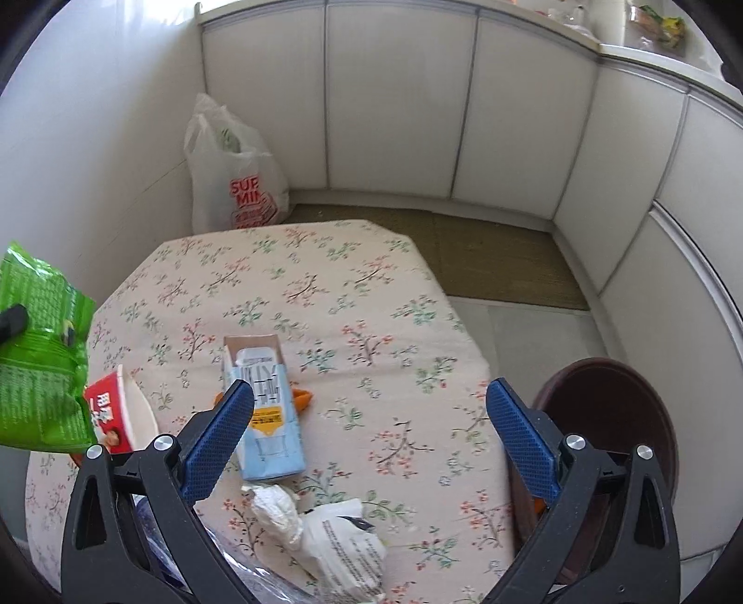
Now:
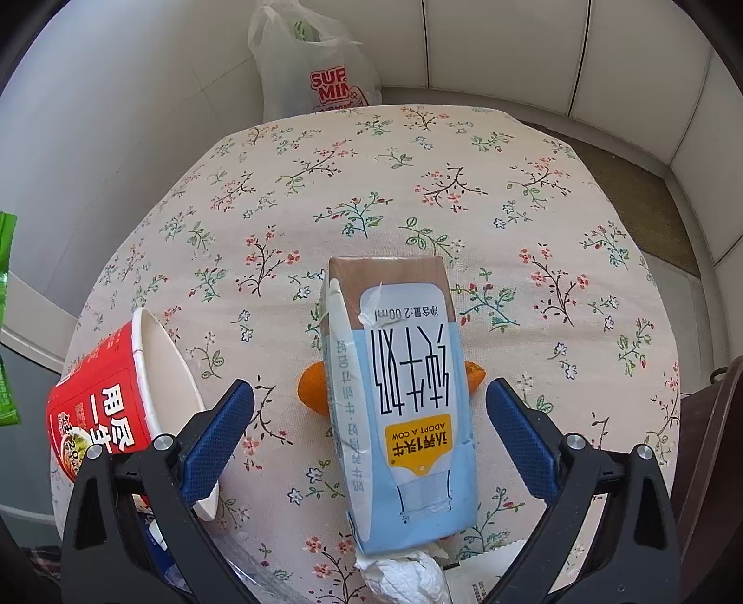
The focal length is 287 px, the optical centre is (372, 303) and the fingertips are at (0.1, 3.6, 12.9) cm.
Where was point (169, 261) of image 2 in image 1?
[131, 337]
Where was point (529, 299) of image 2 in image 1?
[345, 355]
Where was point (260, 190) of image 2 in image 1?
[190, 293]
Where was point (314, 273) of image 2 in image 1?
[223, 348]
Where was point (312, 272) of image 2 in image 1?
[222, 347]
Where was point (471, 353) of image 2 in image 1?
[306, 386]
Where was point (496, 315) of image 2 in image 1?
[322, 365]
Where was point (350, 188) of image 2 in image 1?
[245, 294]
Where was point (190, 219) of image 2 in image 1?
[143, 309]
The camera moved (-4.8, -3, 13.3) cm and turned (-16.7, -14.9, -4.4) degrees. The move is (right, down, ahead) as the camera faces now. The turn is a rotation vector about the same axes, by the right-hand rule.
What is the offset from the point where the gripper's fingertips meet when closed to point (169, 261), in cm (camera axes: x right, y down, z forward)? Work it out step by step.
Same point in image 1: (131, 337)
Lens distortion: too large to triangulate
Depth by eye ≈ 22.3 cm
Right of the camera ≈ -19.4 cm
Down from the camera ≈ -4.1 cm
Offset = (right, down, depth) - fingertips = (-19.4, -4.1, 22.3) - (0.1, 3.6, 12.9) = (-19.5, -7.7, 9.4) cm
Between the fingers? no
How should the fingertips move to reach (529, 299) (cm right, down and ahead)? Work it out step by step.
Same point in image 1: (345, 355)
Lens distortion: too large to triangulate
Depth by eye ≈ 15.7 cm
Right of the camera ≈ 9.7 cm
Down from the camera ≈ -0.2 cm
Offset = (right, down, depth) - fingertips = (9.7, -0.2, 15.7) - (0.1, 3.6, 12.9) = (9.6, -3.8, 2.8) cm
Between the fingers? no
